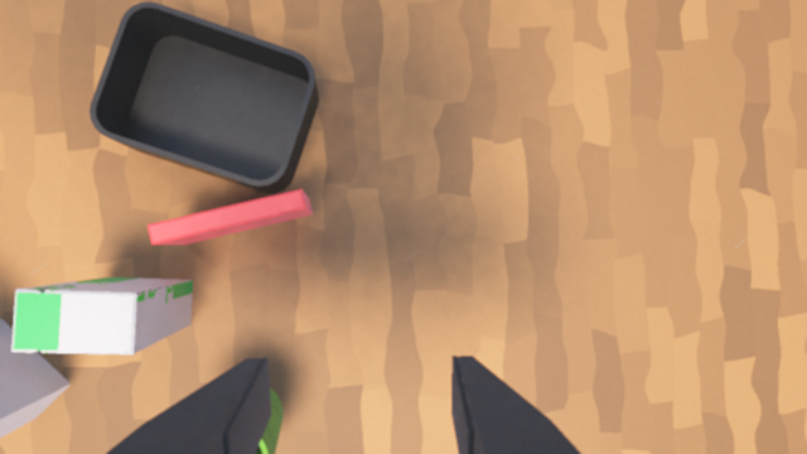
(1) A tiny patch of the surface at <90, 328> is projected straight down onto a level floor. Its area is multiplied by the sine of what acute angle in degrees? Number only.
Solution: 90
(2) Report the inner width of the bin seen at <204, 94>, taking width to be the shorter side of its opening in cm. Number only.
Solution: 4.9
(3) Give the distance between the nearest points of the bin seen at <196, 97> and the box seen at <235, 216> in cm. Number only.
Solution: 0.6
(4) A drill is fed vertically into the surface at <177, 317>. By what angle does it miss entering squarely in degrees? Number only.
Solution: 90
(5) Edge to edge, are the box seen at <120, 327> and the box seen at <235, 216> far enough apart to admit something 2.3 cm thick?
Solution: No.
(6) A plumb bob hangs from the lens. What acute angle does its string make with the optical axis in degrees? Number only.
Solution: 6
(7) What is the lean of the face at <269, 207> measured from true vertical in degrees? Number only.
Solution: 89
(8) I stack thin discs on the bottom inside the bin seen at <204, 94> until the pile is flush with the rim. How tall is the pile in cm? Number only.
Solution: 2.8
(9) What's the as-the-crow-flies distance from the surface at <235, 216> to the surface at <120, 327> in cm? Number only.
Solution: 5.1
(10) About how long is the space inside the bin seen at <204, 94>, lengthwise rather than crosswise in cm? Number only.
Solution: 6.9
